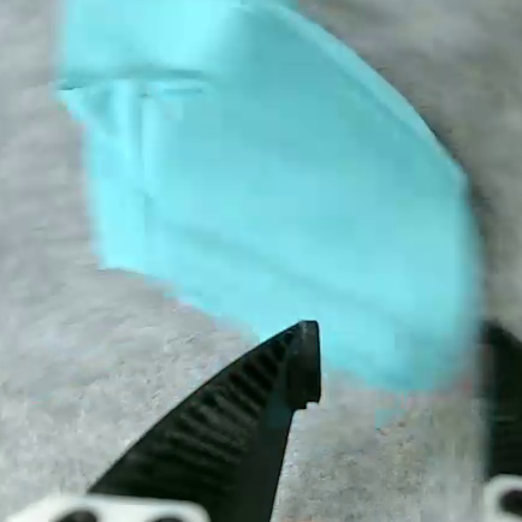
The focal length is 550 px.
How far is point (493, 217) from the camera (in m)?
0.240
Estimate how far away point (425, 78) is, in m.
0.225
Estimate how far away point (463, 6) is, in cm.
22.0
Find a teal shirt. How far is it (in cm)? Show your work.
Pixel: (273, 207)
Opposite edges: (58, 63), (481, 259)
Size in the image = √((481 − 58)² + (259 − 63)²) = 466 px
True size ≈ 19.5 cm
Distance from the camera = focal length × true size / size in the image = 550 × 19.5 / 466 = 23.0 cm
